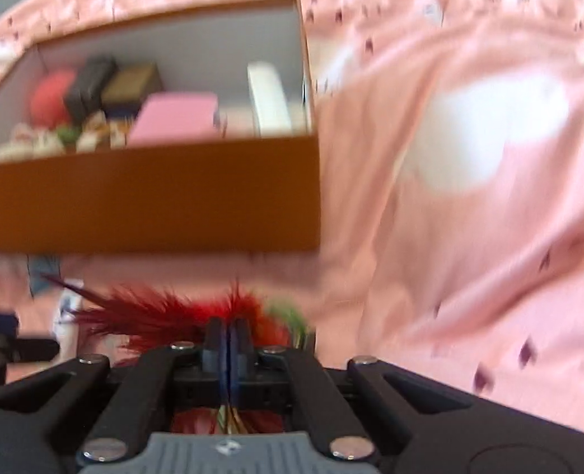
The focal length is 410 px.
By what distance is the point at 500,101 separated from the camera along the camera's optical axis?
26.9 centimetres

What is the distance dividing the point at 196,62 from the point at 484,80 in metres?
0.286

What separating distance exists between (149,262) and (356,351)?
172 mm

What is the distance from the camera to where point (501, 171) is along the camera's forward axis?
0.236 metres

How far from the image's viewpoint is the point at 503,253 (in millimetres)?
221

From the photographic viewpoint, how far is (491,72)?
330 millimetres

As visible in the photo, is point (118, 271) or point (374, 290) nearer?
point (374, 290)

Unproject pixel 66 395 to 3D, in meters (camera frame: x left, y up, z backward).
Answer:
(0.043, -0.032, -0.069)

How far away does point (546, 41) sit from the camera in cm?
41.1

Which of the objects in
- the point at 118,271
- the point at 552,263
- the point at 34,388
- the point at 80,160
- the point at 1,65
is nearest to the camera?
the point at 34,388

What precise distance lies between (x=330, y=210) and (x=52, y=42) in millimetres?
349

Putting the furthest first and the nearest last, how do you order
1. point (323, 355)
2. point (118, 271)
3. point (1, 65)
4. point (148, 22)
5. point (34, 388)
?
point (1, 65)
point (148, 22)
point (118, 271)
point (323, 355)
point (34, 388)

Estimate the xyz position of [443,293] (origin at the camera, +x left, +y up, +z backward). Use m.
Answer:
(-0.092, -0.034, -0.240)

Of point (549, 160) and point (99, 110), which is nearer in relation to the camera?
point (549, 160)

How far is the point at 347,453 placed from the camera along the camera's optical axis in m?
0.057

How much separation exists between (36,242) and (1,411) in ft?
1.002

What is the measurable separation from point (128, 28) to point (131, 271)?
0.253m

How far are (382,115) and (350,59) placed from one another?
0.428 feet

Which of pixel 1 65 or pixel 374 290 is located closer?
pixel 374 290

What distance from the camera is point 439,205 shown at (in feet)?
0.846

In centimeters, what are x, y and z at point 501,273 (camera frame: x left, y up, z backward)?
(-11.9, -2.1, -21.6)

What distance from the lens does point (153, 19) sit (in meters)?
0.364

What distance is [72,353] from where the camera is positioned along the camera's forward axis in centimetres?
24.1
